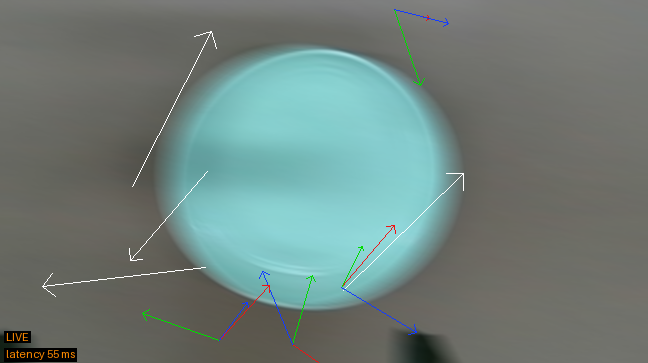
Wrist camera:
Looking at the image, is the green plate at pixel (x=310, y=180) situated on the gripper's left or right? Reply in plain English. My answer: right.
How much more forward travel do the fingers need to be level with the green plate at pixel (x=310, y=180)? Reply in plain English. Roughly 0.305 m.
